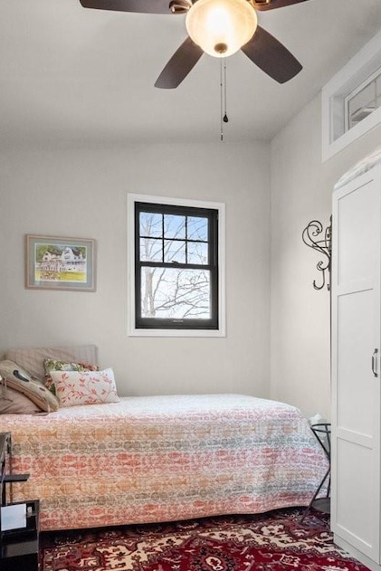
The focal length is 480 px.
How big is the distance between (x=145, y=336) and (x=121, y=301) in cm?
38

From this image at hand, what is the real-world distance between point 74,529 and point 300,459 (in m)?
1.52

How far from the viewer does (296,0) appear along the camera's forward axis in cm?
230

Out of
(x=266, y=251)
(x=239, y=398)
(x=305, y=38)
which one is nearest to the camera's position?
(x=305, y=38)

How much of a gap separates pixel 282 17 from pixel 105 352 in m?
2.84

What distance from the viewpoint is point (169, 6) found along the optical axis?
230cm

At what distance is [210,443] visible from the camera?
9.79 ft

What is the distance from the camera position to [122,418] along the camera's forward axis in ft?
9.51

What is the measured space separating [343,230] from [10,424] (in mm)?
2197

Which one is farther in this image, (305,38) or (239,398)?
(239,398)

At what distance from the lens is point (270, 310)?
4.77 metres

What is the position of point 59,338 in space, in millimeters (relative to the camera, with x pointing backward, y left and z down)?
(-4177, 1152, 478)

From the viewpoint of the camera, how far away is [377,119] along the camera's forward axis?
3.27 meters

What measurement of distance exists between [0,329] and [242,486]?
2420mm

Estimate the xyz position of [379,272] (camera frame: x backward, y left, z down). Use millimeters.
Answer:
(-2340, -925, -56)

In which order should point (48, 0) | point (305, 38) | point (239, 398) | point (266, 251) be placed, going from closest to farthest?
point (48, 0) < point (305, 38) < point (239, 398) < point (266, 251)

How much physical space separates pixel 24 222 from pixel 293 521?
3229mm

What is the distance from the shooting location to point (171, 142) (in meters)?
4.69

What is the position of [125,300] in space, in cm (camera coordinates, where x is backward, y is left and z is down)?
(-441, 60, 15)

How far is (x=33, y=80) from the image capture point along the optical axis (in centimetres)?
328

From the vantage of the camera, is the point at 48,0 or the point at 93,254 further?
the point at 93,254

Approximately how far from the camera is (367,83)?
3.54 metres

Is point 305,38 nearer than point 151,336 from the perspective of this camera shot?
Yes
